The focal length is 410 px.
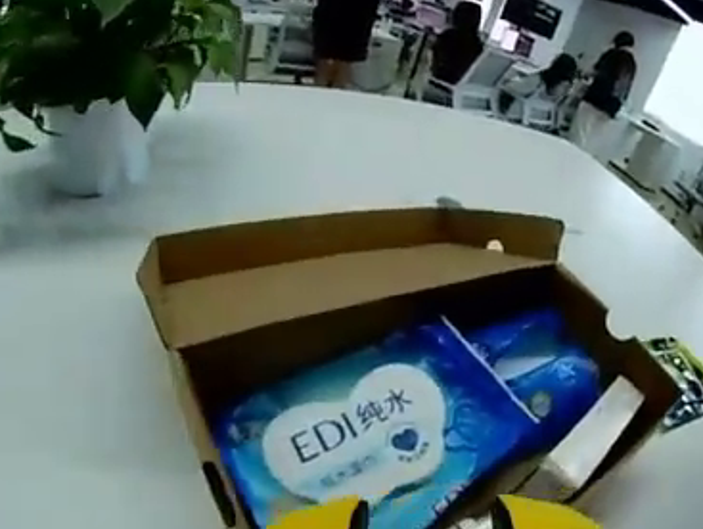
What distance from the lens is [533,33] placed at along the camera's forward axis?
325.8 cm

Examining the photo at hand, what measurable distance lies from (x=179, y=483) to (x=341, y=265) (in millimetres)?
210

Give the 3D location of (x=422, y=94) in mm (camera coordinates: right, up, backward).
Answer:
(450, 1221, -2691)

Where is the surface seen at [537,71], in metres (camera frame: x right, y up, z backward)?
(1.462, 1.702, -2.911)

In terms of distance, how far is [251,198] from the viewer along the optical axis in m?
0.479

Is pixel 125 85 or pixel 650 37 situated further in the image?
pixel 650 37

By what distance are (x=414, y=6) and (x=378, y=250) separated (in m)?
3.513

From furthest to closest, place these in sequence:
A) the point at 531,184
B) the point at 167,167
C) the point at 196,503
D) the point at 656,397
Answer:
1. the point at 531,184
2. the point at 167,167
3. the point at 656,397
4. the point at 196,503

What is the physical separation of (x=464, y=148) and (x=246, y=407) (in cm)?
70.2

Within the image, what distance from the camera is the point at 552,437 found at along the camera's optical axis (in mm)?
218

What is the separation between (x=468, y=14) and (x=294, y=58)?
130.0cm

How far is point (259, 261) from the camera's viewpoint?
0.348m

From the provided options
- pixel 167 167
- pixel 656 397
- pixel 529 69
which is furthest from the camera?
pixel 529 69

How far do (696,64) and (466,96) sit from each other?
426.4cm

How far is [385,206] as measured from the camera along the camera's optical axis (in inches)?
20.18

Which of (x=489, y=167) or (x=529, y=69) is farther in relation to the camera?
(x=529, y=69)

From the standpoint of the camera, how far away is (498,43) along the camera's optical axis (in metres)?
3.421

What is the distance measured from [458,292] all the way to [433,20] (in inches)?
136.45

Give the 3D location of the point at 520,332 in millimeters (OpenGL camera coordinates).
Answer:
(120, -47, -269)

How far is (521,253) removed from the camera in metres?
0.341

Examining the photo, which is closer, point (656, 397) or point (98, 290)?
point (656, 397)

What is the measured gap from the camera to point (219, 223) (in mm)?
428

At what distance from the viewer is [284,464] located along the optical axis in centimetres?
19.8
